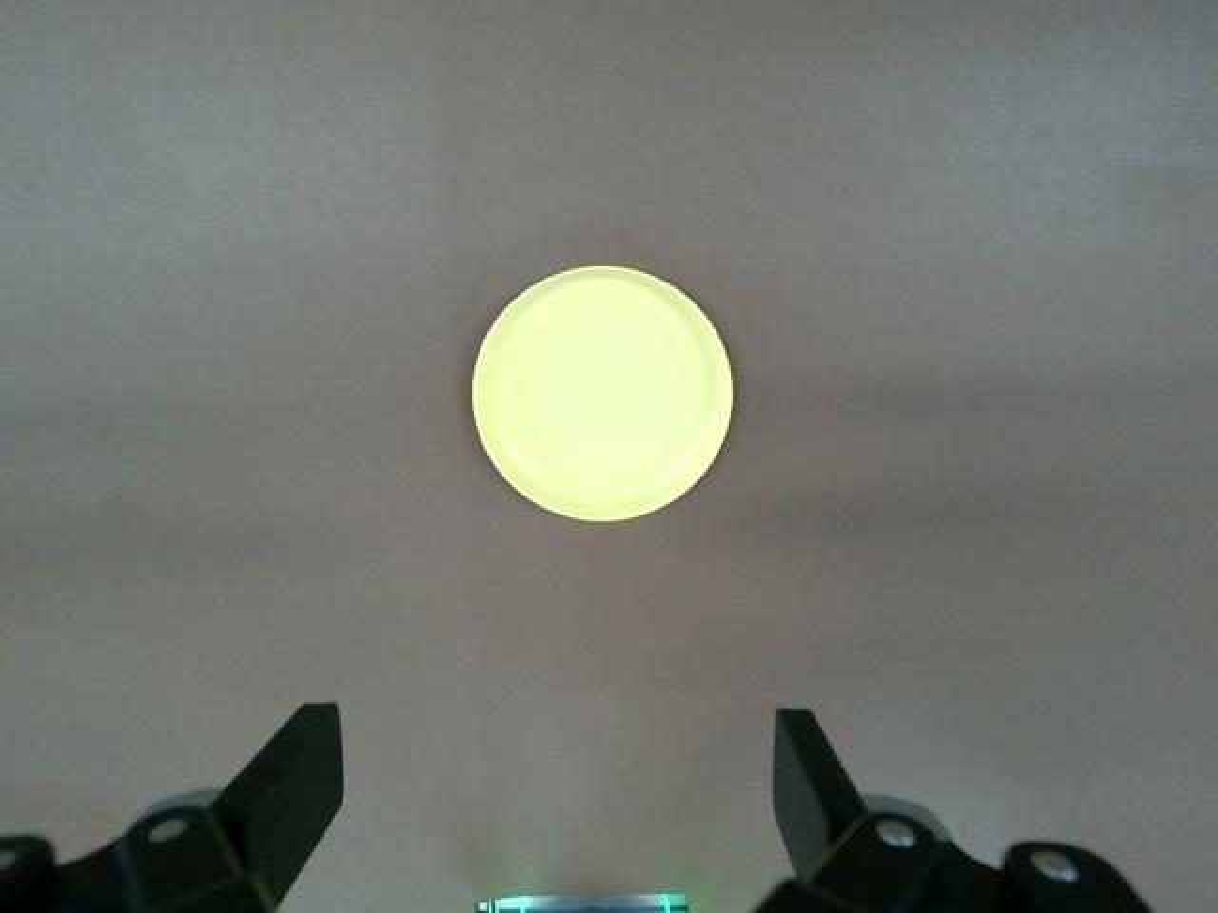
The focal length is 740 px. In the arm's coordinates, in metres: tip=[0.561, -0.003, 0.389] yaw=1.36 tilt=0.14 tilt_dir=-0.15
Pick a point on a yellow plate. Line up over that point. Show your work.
Yellow plate: pixel (602, 371)
Going straight down, the gripper lands at: (588, 404)
Offset right in the image ≈ 0.010 m
Offset up in the image ≈ 0.025 m
Image right, in the arm's axes = (cos(yaw), sin(yaw)) = (cos(1.36), sin(1.36)) = (0.209, 0.978)
Image up, in the arm's axes = (-sin(yaw), cos(yaw)) = (-0.978, 0.209)
Move = offset right · image right + offset up · image up = 0.010 · (0.209, 0.978) + 0.025 · (-0.978, 0.209) = (-0.022, 0.015) m
Goal = tip + move = (0.561, -0.003) + (-0.022, 0.015) = (0.539, 0.012) m
Length of the move = √((-0.022)² + 0.015²) = 0.027 m
Lined up already (within 0.02 m)? 0.027 ≥ 0.02, so no
